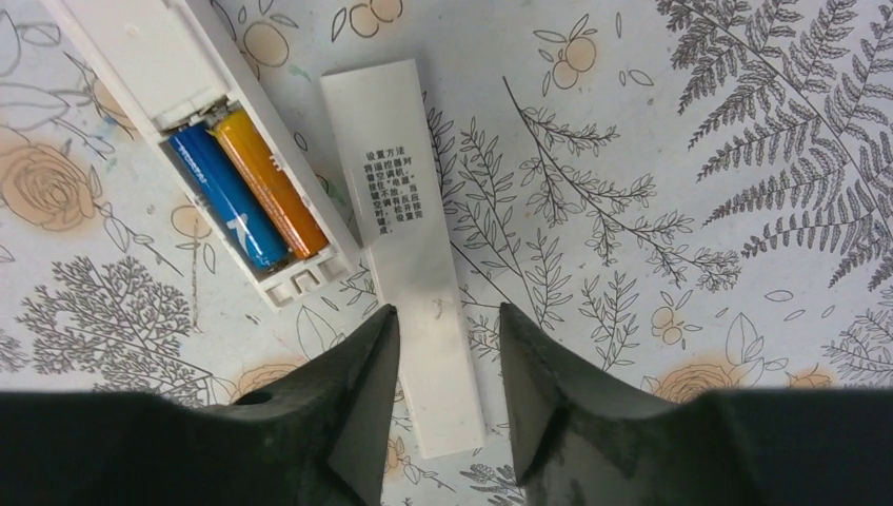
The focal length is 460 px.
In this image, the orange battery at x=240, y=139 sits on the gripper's left.
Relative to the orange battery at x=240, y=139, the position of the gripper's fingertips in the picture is lower.
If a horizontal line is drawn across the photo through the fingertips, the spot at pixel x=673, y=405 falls below it.
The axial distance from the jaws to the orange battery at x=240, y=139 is 0.018 m.
